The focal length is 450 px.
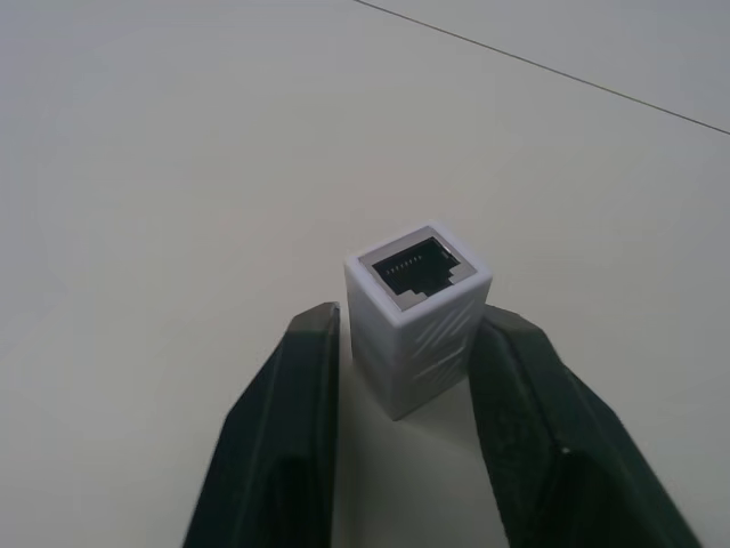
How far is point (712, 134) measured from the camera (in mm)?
159

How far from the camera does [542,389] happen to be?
6.6cm

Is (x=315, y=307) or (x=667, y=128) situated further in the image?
(x=667, y=128)

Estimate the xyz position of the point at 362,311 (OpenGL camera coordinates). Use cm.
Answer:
(-0.1, -0.7, -8.6)

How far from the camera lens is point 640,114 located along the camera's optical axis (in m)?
0.166

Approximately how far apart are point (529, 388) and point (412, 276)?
0.088 feet

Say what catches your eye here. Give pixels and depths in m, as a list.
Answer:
- tiny white boxy plastic coupler [418, 311]: 0.075 m

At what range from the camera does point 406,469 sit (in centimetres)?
8.7

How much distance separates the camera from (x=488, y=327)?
0.085 metres

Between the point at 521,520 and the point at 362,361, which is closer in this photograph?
the point at 521,520

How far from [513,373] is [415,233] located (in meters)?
0.032

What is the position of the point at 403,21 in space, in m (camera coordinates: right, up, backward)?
(0.018, 0.122, -0.214)

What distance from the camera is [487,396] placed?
84 millimetres

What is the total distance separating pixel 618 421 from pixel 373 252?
1.88 inches

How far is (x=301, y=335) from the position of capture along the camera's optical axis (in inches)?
3.26

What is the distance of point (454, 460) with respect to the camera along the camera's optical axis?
8.7cm

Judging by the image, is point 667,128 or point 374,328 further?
point 667,128

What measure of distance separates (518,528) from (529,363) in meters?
0.025
